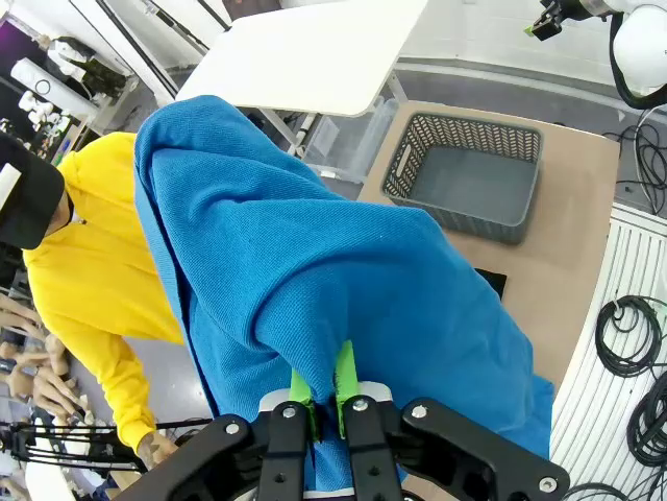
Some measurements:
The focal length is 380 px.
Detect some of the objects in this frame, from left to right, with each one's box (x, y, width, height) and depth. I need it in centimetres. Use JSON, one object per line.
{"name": "white table", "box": [177, 0, 250, 144], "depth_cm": 120.8}
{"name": "clear plastic bin", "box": [303, 96, 95, 87], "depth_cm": 218.2}
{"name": "gray plastic basket", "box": [382, 114, 160, 129], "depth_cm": 80.6}
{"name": "black cable coil", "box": [595, 295, 72, 83], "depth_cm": 60.5}

